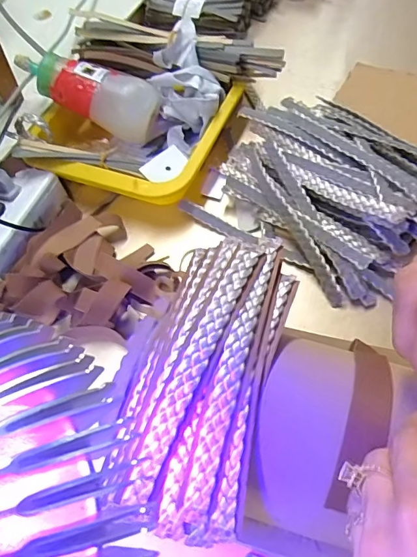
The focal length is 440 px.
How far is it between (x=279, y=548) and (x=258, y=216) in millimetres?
273

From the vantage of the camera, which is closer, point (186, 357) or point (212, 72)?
point (186, 357)

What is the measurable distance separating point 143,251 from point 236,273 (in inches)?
7.53

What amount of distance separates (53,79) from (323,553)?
0.488 meters

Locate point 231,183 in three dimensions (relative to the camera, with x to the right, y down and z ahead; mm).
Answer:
(23, -96, 449)

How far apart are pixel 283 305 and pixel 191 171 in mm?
214

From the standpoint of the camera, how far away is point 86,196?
47.8cm

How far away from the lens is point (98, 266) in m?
0.398

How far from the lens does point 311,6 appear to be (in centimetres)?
64.1

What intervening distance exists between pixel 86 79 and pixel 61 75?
28mm

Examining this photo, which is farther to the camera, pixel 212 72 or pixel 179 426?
pixel 212 72

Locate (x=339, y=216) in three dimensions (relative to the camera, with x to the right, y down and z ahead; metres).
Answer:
(0.120, -0.057, 0.409)

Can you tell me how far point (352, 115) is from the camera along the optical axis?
1.490 ft

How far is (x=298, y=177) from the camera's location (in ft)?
1.353

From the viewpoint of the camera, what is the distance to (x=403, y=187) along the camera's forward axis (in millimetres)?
373

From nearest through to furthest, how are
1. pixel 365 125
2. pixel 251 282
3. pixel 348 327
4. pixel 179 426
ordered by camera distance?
pixel 179 426, pixel 251 282, pixel 348 327, pixel 365 125

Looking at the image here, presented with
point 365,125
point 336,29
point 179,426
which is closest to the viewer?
point 179,426

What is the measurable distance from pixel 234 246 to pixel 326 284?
0.139m

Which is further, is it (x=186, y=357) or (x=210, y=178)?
(x=210, y=178)

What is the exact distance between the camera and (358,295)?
1.239ft

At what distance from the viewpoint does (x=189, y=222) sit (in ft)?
1.472

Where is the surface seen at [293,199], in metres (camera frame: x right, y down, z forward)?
(0.079, -0.073, 0.412)

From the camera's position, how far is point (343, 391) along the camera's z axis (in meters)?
0.238
